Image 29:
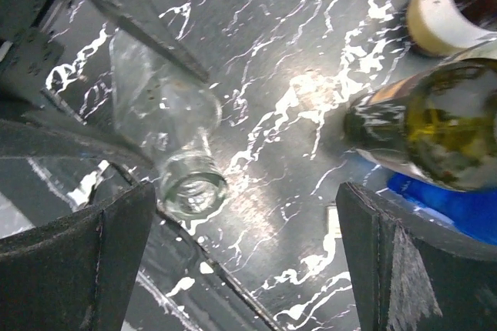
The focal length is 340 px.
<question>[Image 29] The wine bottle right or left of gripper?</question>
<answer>right</answer>
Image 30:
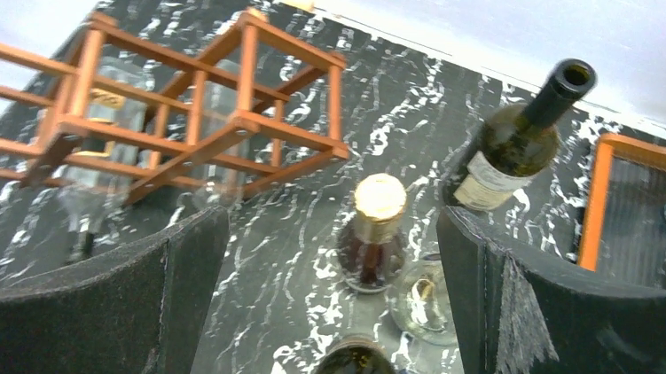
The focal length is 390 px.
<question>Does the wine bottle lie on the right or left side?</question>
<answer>right</answer>
